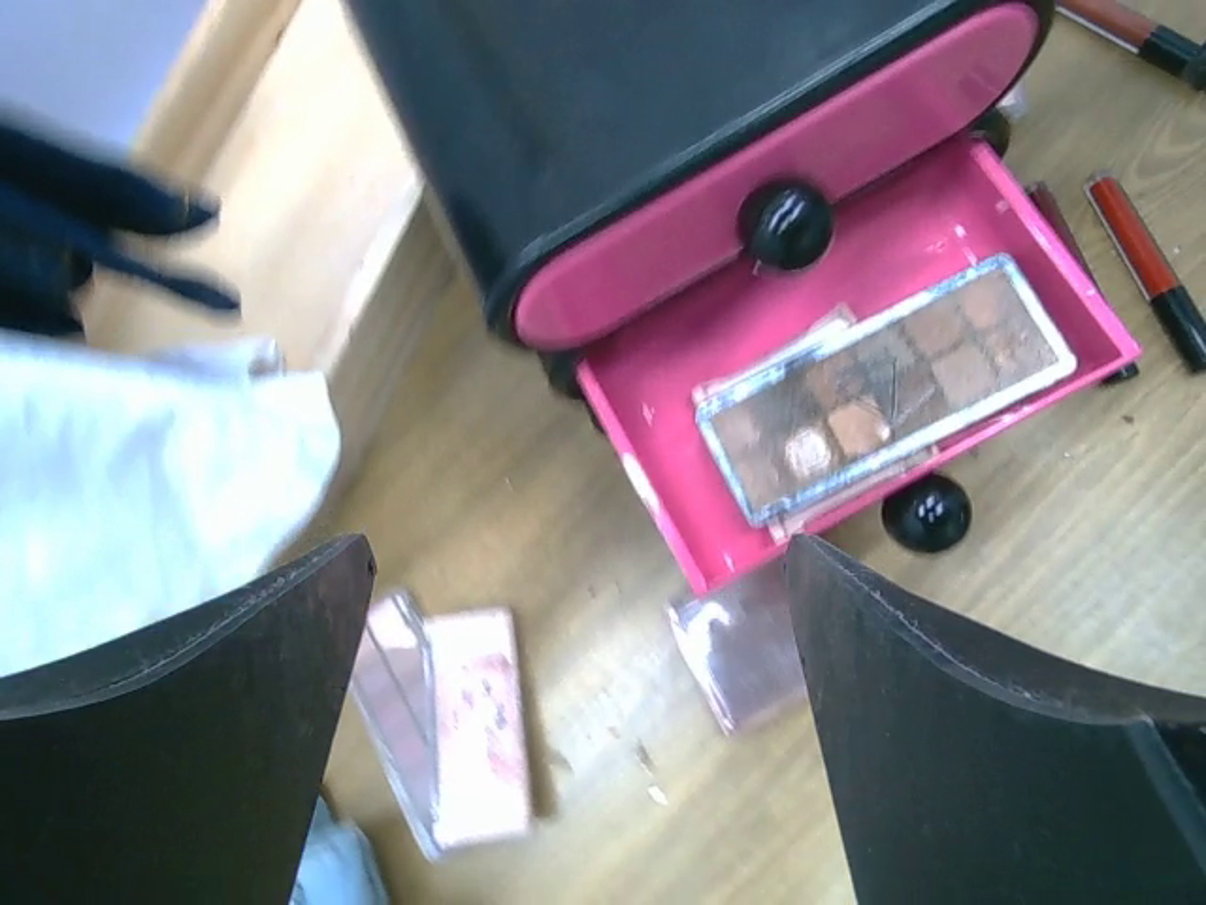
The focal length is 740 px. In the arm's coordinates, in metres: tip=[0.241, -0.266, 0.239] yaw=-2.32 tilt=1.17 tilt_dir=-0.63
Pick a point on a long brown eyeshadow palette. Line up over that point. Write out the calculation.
Long brown eyeshadow palette: at (801, 428)
Where the gripper would land: (718, 624)
Error right in the image ~ 0.046 m
Error up in the image ~ 0.067 m
Image right, in the arm's axes = (cos(yaw), sin(yaw)) = (cos(-2.32), sin(-2.32)) = (-0.681, -0.732)
Image up, in the arm's axes = (-sin(yaw), cos(yaw)) = (0.732, -0.681)
Move = error right * image right + error up * image up = 0.046 * (-0.681, -0.732) + 0.067 * (0.732, -0.681) = (0.018, -0.079) m
Target = tip + move = (0.241, -0.266) + (0.018, -0.079) = (0.259, -0.345) m
Length of the move = sqrt(0.018**2 + (-0.079)**2) = 0.081 m
Lined up to begin with (within 0.02 m)? 0.081 >= 0.02, so no
